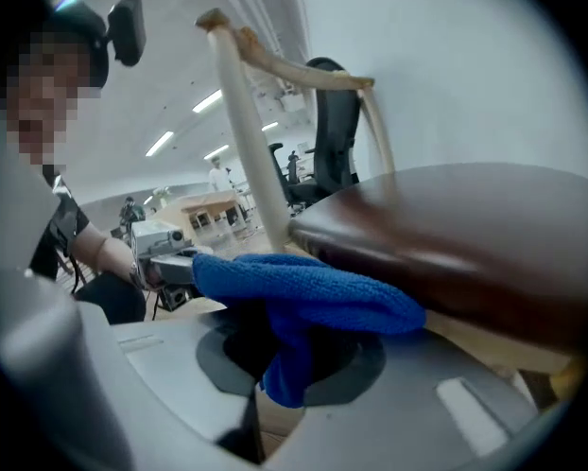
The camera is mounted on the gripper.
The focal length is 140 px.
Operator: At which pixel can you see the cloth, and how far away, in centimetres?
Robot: (x=305, y=290), 6 cm
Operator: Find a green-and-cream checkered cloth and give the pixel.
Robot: No green-and-cream checkered cloth in this image.
